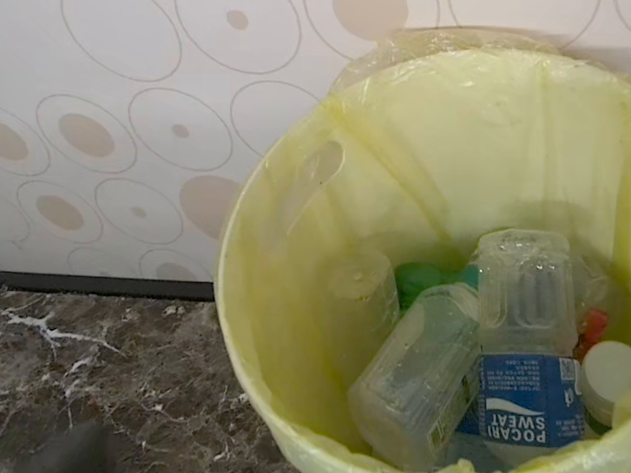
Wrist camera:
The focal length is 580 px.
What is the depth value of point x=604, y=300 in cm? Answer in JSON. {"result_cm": 40.3}
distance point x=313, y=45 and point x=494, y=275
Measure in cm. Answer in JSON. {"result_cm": 21.8}
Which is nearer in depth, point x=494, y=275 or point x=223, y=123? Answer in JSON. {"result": "point x=494, y=275"}
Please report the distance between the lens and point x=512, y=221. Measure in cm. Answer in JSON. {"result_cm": 46.8}
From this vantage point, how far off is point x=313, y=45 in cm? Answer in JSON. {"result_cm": 45.5}
